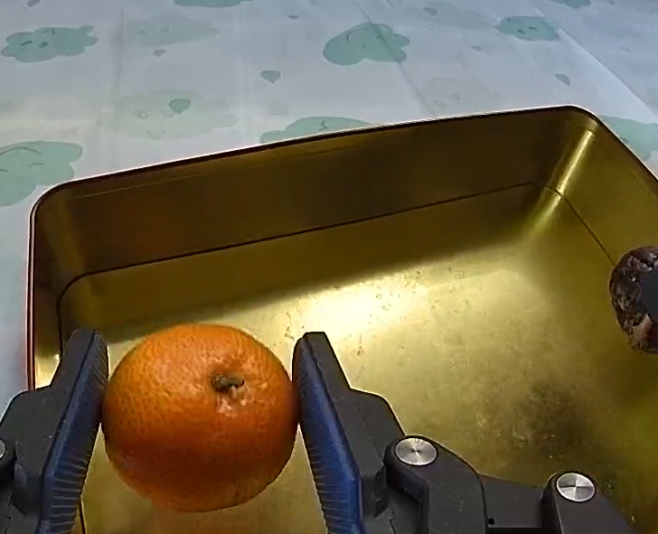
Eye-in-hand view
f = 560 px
Point (511, 48) or point (396, 290), farther from camera?
A. point (511, 48)
B. point (396, 290)
Answer: A.
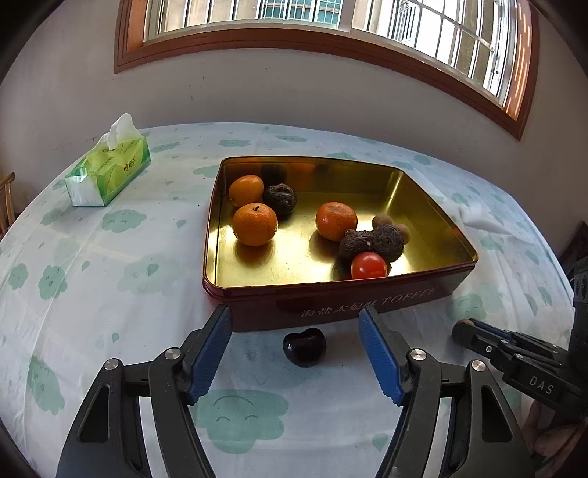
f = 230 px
Point (476, 223) or point (329, 296), farther from camera?
A. point (329, 296)
B. point (476, 223)
Answer: B.
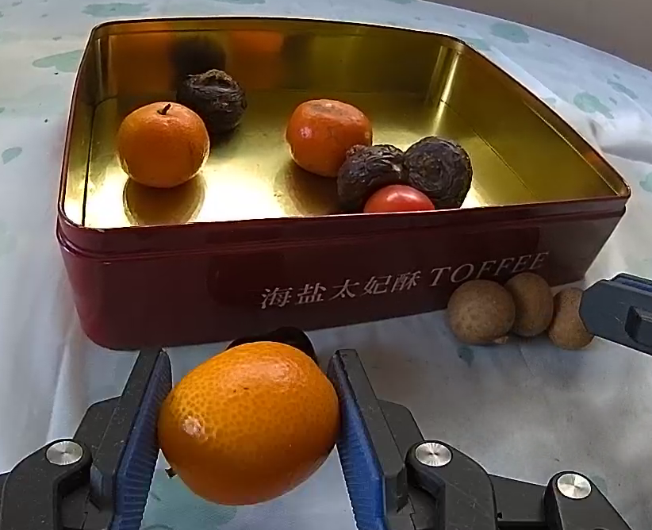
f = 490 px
Point (502, 339) or point (222, 282), farther from camera?
A. point (502, 339)
B. point (222, 282)
Answer: A.
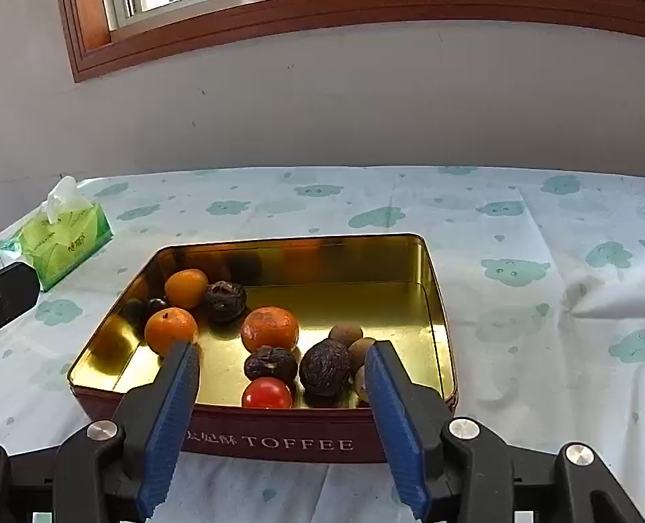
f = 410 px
Point (586, 70) or point (373, 267), farther from camera?
A. point (586, 70)
B. point (373, 267)
Answer: A.
